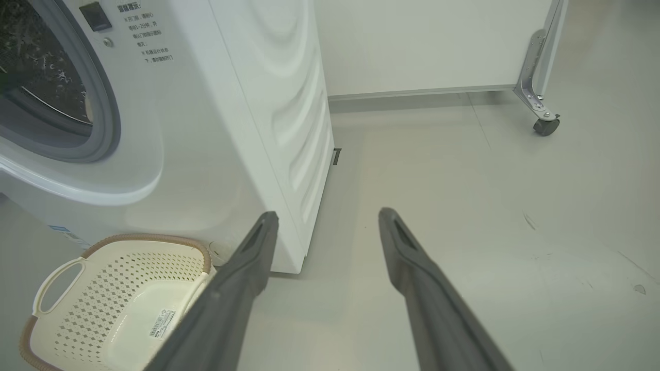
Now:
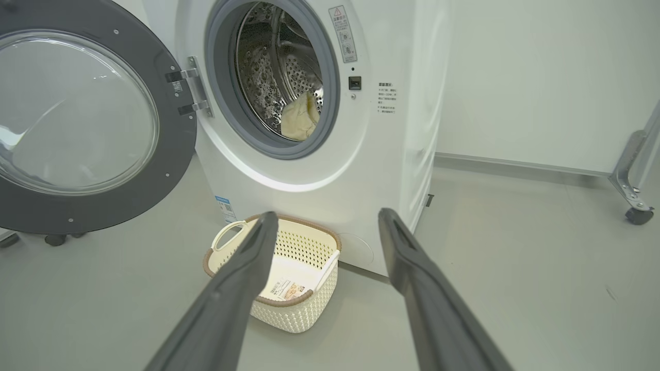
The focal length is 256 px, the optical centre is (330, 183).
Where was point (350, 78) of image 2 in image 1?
[85, 9]
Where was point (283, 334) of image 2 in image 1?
out of view
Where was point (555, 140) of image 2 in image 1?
[457, 59]
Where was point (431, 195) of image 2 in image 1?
[337, 149]
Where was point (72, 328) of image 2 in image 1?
out of view
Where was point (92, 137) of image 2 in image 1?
out of view
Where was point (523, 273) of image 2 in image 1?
[440, 220]
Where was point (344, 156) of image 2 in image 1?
[156, 142]
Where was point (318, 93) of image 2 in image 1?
hidden
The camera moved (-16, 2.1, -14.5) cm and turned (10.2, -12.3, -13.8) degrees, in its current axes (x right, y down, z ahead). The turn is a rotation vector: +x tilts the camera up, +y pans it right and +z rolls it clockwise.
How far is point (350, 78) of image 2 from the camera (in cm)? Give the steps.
In image 1: (85, 9)
Lens distortion: too large to triangulate
Estimated depth ≈ 42.1 cm
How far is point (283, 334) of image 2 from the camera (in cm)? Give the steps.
In image 1: out of view, so can't triangulate
Estimated depth ≈ 54.0 cm
